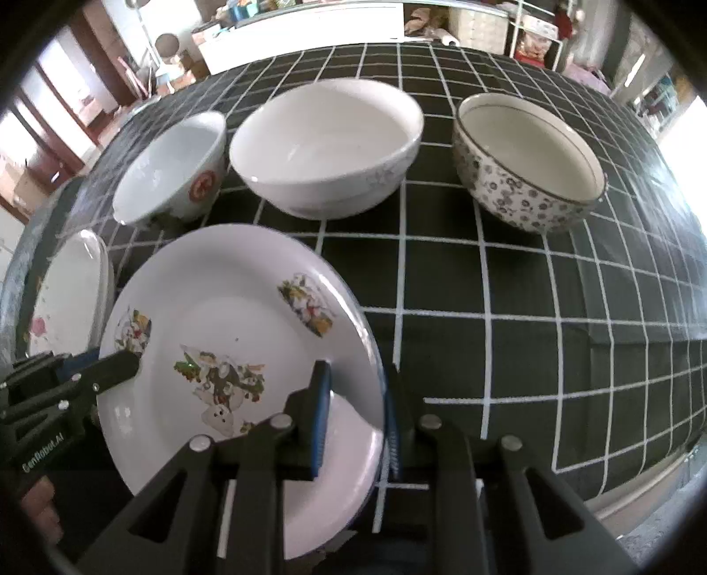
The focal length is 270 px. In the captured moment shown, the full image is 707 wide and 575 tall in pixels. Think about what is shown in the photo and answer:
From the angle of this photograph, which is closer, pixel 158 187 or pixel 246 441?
pixel 246 441

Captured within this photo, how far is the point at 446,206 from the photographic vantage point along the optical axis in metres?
0.168

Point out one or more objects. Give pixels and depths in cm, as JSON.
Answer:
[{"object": "black checked tablecloth", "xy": [508, 336], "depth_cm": 13.6}, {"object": "red motif", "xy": [202, 186], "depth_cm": 14.7}]

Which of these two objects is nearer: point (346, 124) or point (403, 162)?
point (403, 162)

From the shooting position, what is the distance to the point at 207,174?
0.144m

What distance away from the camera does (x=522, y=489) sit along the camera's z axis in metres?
0.046

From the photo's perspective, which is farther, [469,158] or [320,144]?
[320,144]

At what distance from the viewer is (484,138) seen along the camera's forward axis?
0.457 feet

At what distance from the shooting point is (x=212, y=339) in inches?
5.54

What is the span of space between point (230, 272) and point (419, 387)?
0.397ft

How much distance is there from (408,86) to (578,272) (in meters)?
0.256

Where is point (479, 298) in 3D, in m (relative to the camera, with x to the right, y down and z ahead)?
(0.073, -0.001, 0.145)

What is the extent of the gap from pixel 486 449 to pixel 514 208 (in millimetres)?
118

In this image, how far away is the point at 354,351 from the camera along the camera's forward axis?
0.362 feet

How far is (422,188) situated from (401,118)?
5.4 centimetres

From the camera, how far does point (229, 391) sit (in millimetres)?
132

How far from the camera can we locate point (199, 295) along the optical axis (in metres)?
0.145

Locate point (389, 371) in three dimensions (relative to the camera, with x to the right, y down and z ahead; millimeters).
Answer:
(14, 29, 105)
